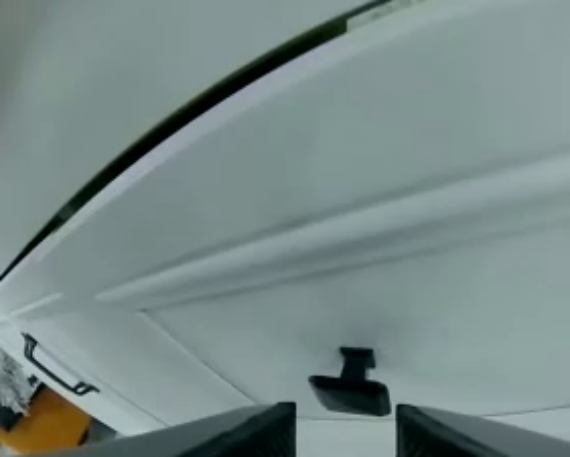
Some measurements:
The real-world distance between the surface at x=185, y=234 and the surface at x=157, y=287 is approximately 43 mm.
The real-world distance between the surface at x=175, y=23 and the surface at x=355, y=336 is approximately 111 mm.
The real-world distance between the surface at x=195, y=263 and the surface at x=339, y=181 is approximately 63 mm.
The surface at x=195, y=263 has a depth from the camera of 109 mm.
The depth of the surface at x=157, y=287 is 130 mm.
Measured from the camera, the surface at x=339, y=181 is 69 mm away.
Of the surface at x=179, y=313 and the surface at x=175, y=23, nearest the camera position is the surface at x=175, y=23.
